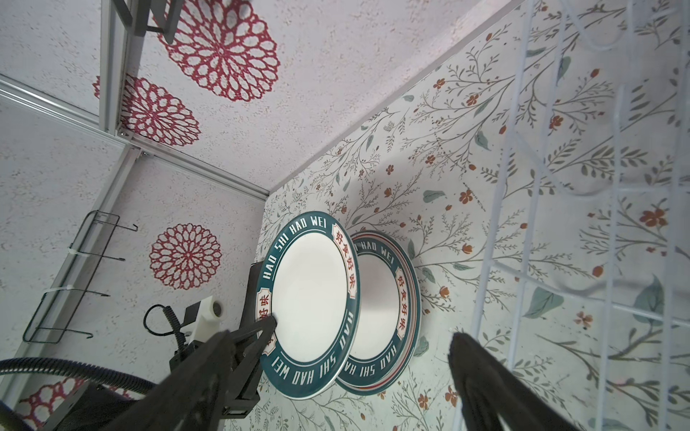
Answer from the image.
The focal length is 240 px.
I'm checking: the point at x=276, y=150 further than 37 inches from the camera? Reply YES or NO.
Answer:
NO
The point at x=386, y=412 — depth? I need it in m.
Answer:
0.29 metres
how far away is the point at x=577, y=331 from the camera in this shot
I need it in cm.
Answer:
19 centimetres
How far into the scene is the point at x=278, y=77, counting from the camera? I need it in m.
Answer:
0.49 metres
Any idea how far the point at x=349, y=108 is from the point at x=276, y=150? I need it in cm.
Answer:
24 centimetres
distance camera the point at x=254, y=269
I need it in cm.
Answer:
62 centimetres
